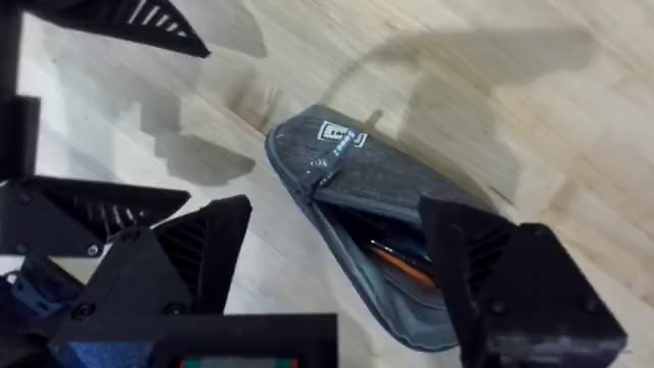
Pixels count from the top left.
Input: the depth at the point at (x=299, y=255)? Use cm. A rough figure will do. Answer in JSON.
Output: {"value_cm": 38}
Input: Give me the difference in range between the pens at (x=403, y=262) and the point at (x=166, y=17), the first being farther. Use cm. A rough figure will do. Answer in JSON.
Output: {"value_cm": 10}
Input: How far back from the lens is the point at (x=11, y=187)? Use cm. A rough figure will do. Answer in JSON.
Output: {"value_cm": 21}
Input: Order the point at (x=208, y=157) and the point at (x=485, y=91) by distance to the camera: which is closest? Answer in JSON.
Output: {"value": "point at (x=485, y=91)"}
Input: Tell me the distance from the viewpoint to the point at (x=415, y=262). Use cm. A rough figure will do. Answer in JSON.
Output: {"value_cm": 33}
